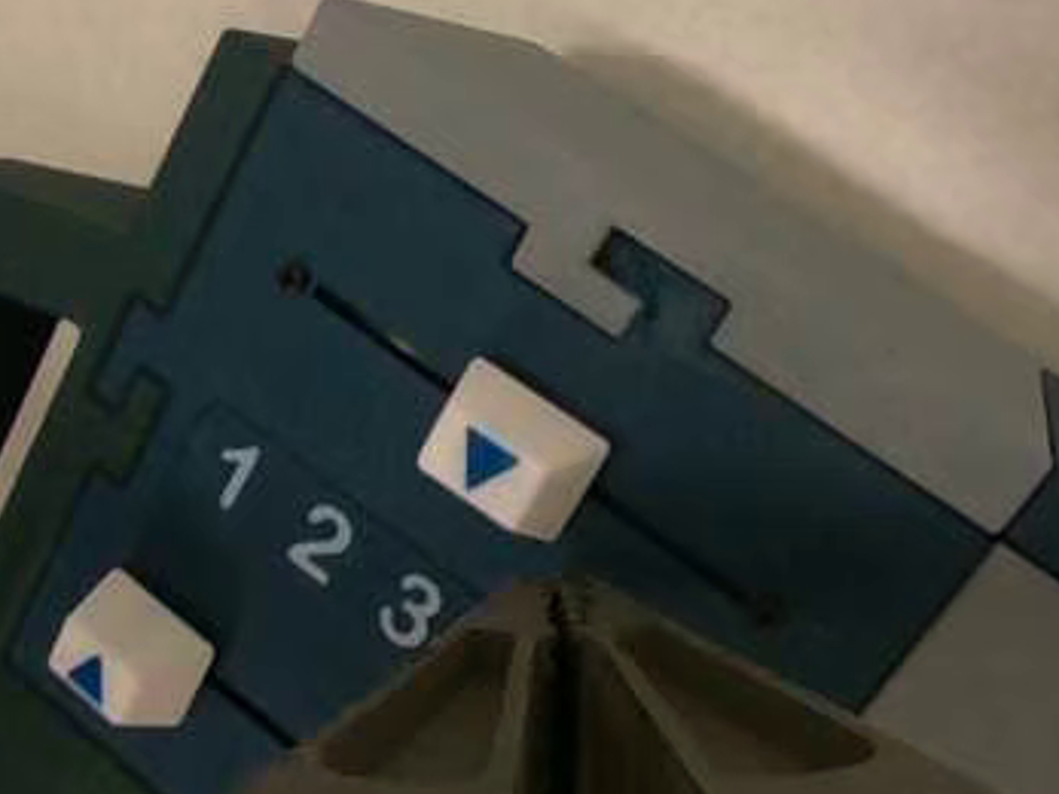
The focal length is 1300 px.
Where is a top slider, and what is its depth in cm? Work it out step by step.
Position in the image: (514, 447)
Opposite edges: (442, 409), (580, 499)
Span in the image = √((580 − 442)² + (499 − 409)²) = 165 px
True span ≈ 1.9 cm
Depth = focal length × true span / span in the image = 1300 × 1.9 / 165 = 15.0 cm
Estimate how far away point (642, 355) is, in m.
0.15
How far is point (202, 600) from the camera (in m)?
0.18
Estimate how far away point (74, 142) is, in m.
0.28
